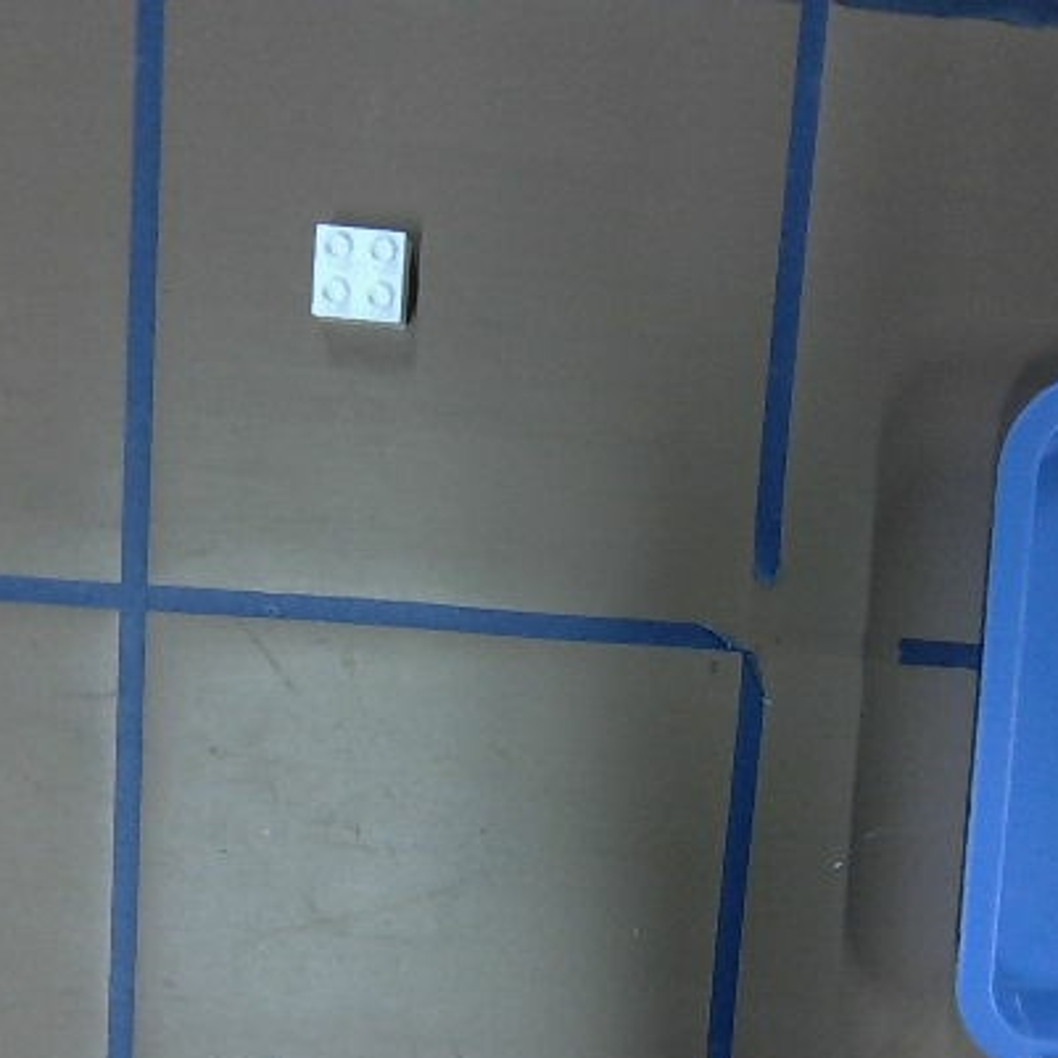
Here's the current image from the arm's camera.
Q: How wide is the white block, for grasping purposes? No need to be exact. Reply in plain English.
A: Side to side, the width of the white block is about 33 millimetres.
